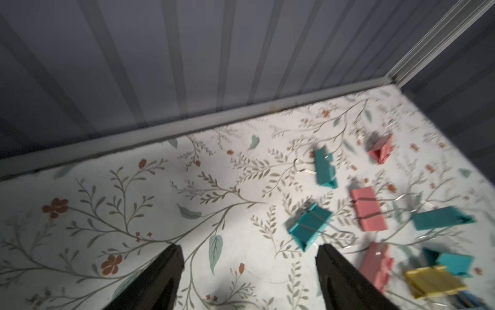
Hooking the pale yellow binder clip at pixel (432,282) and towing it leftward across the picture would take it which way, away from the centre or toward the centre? toward the centre
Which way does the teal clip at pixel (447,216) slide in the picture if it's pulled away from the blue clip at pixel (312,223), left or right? right
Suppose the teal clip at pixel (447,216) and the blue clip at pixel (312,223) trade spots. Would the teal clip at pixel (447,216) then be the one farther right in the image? no
